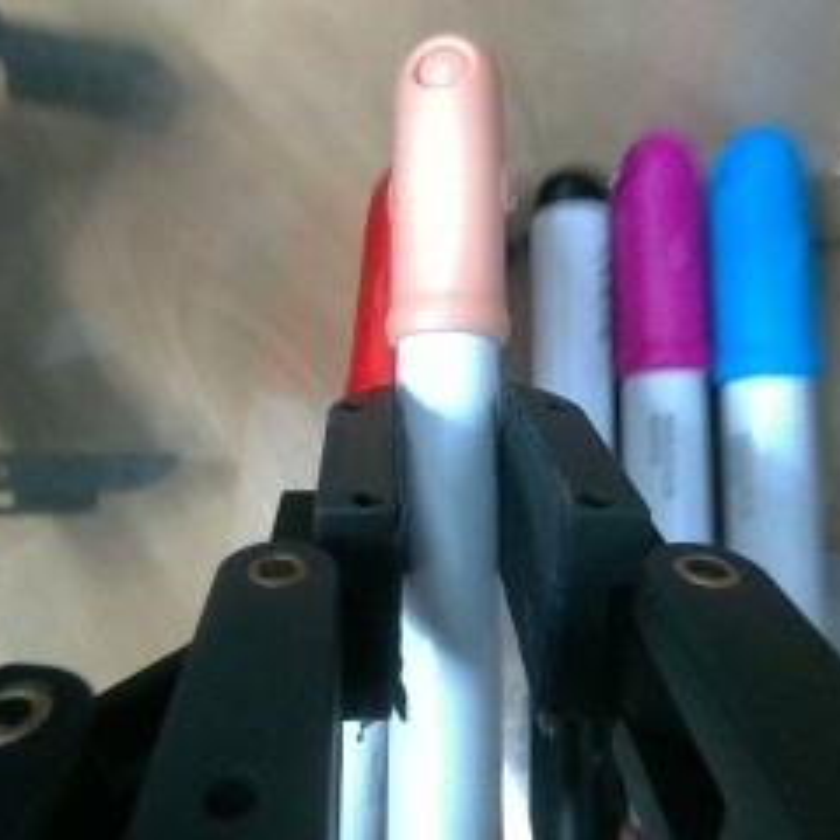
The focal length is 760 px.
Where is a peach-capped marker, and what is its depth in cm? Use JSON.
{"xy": [449, 313], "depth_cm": 9.8}
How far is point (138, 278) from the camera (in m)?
0.21
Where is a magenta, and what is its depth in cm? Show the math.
Location: (659, 306)
Opposite edges: (614, 253), (705, 253)
Size in pixels = 705 − 614 = 91 px
Actual size ≈ 1.6 cm
Depth = focal length × actual size ÷ size in pixels = 760 × 1.6 ÷ 91 = 13.4 cm
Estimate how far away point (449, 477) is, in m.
0.10
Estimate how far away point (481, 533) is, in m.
0.09
